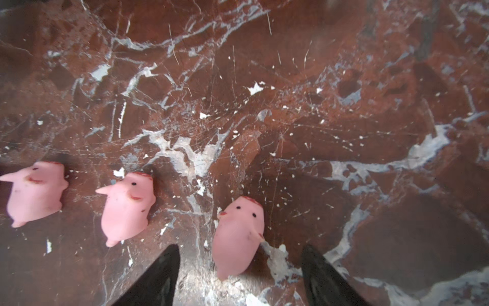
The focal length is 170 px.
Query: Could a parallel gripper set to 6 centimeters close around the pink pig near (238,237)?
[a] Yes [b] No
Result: [a]
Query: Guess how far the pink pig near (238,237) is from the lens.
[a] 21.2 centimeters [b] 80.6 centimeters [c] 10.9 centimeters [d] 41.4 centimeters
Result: [c]
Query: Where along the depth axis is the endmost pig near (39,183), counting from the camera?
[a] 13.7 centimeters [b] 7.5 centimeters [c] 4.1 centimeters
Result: [a]
